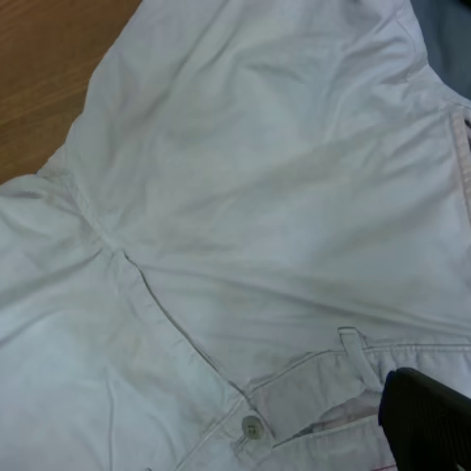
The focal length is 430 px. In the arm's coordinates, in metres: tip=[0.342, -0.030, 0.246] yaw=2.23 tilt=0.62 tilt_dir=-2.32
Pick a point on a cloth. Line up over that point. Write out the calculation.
Cloth: at (275, 237)
Going straight down, the gripper lands at: (221, 333)
Error right in the image ≈ 0.045 m
Error up in the image ≈ 0.076 m
Image right, in the arm's axes = (cos(yaw), sin(yaw)) = (cos(2.23), sin(2.23)) = (-0.612, 0.790)
Image up, in the arm's axes = (-sin(yaw), cos(yaw)) = (-0.790, -0.612)
Move = error right × image right + error up × image up = 0.045 × (-0.612, 0.790) + 0.076 × (-0.790, -0.612) = (-0.088, -0.011) m
Goal = tip + move = (0.342, -0.030) + (-0.088, -0.011) = (0.254, -0.041) m
Distance to move = √((-0.088)² + (-0.011)²) = 0.089 m
Lined up before the move (within 0.02 m)? 0.089 ≥ 0.02, so no
